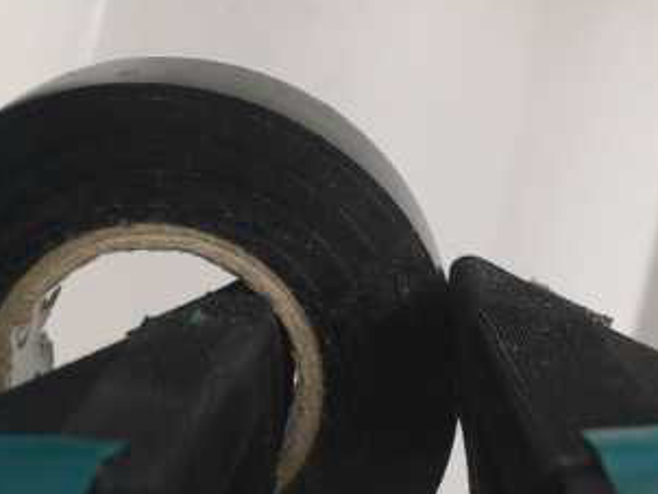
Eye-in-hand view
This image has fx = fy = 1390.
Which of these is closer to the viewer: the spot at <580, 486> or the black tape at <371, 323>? the spot at <580, 486>
